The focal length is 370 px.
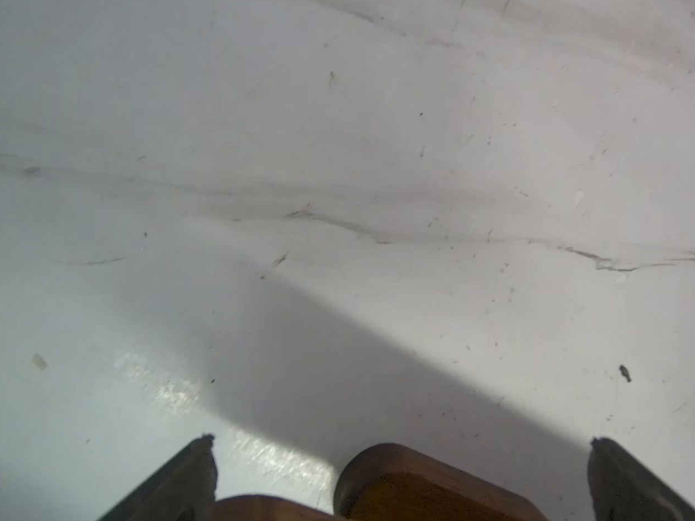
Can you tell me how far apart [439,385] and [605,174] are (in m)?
0.150

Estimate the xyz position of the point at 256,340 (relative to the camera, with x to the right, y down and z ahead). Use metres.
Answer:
(-0.039, 0.033, 0.178)

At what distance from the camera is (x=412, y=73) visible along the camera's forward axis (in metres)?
0.180

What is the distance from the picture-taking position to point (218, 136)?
0.560 ft

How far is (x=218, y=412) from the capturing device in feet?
0.582

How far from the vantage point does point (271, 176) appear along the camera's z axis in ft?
0.572

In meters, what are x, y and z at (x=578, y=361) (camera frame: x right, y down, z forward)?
(0.136, 0.055, 0.202)

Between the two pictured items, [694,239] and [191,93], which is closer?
[191,93]

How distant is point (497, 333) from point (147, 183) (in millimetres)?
177

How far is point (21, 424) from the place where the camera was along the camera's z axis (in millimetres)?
168

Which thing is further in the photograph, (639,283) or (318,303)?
(639,283)

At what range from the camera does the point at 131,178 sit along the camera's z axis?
0.167m

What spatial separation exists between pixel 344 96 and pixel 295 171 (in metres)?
0.041

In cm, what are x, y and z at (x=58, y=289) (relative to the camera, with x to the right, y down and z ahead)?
(-11.1, 1.0, 16.7)

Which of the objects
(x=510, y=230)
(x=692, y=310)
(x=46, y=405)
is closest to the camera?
(x=46, y=405)

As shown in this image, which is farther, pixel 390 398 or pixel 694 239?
pixel 694 239

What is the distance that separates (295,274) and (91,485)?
4.42 inches

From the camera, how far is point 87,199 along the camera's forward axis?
6.54 inches

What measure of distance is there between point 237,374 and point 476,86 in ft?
0.577

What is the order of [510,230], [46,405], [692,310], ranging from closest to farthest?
[46,405]
[510,230]
[692,310]

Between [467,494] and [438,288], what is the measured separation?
3.67 inches

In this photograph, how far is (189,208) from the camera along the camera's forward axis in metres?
0.171

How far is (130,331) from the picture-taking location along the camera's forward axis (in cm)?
17.1
